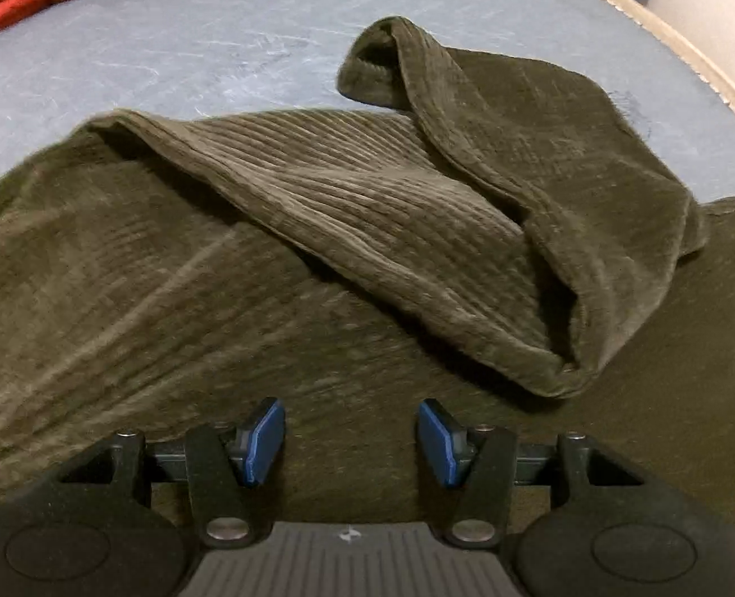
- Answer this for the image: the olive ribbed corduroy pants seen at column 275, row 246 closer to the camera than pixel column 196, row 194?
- Yes.
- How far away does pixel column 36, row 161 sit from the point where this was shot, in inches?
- 8.2 inches.
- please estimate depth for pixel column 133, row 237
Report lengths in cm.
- 19.4 centimetres.
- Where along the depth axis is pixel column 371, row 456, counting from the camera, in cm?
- 15.9 centimetres.
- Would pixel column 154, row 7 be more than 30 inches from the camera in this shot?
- No.
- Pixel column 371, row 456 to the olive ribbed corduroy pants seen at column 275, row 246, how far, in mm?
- 98 millimetres.
